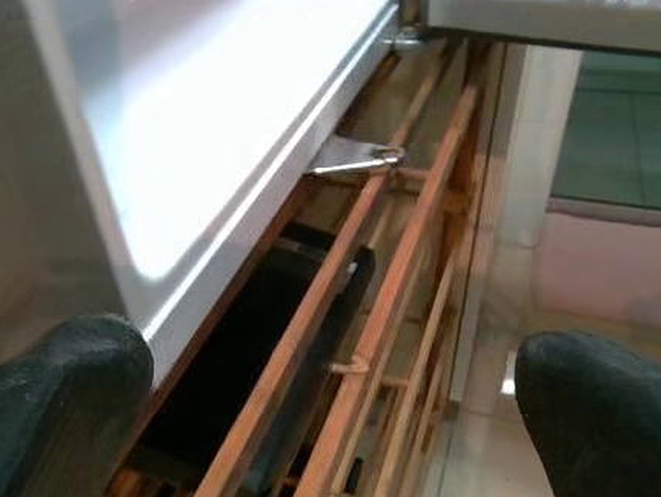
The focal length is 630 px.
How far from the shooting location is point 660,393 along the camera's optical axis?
75 mm

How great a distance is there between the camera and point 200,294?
0.757 ft

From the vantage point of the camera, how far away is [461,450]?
0.94 metres

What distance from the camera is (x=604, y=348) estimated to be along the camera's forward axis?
0.09m

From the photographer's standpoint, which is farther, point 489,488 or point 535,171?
point 535,171

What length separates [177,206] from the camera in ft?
0.83

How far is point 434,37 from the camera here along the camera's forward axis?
47.1 cm

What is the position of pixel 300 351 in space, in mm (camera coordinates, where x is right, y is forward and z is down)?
(-12, 238, 40)

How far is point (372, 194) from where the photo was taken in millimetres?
325

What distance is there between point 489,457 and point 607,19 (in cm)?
68.7

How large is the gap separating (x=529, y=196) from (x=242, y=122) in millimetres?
1002

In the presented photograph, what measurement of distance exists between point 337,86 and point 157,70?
0.11 meters

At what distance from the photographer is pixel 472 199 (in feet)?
2.32

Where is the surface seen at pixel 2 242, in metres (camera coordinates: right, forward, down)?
(-0.087, 0.156, -0.002)

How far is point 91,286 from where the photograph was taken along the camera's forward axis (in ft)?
0.56

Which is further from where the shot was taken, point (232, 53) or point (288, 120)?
point (232, 53)

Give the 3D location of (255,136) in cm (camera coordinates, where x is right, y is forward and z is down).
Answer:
(-3.7, 30.5, -5.4)

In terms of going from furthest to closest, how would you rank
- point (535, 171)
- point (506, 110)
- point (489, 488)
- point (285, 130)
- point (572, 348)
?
point (535, 171) > point (489, 488) > point (506, 110) > point (285, 130) > point (572, 348)

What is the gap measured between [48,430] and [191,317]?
164 millimetres

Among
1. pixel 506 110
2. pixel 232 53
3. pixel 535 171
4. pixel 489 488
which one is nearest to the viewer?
pixel 232 53

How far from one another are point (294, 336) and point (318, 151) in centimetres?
14.7

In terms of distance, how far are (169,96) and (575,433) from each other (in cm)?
31.0

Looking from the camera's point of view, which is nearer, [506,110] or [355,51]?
[355,51]
